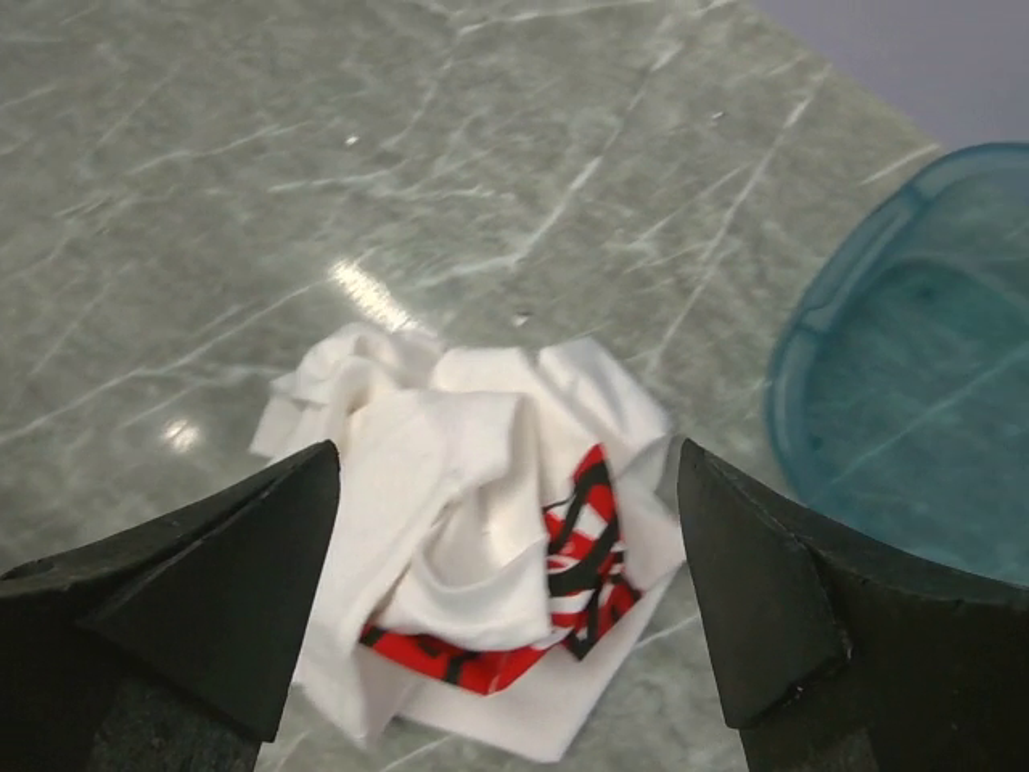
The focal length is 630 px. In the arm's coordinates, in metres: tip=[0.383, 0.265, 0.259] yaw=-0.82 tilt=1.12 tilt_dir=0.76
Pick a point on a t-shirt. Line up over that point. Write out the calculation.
T-shirt: pixel (483, 531)
Where the gripper would land: (525, 500)
Gap right in the picture ≈ -0.019 m
Gap up in the picture ≈ -0.015 m
Picture right, in the arm's axes = (cos(yaw), sin(yaw)) = (cos(-0.82), sin(-0.82)) = (0.682, -0.731)
Picture up, in the arm's axes = (-sin(yaw), cos(yaw)) = (0.731, 0.682)
Move = gap right × picture right + gap up × picture up = -0.019 × (0.682, -0.731) + (-0.015) × (0.731, 0.682) = (-0.024, 0.004) m
Goal = tip + move = (0.383, 0.265) + (-0.024, 0.004) = (0.359, 0.269) m
Distance to move = √((-0.024)² + 0.004²) = 0.024 m
Lined up before the move (within 0.02 m)? 0.024 ≥ 0.02, so no
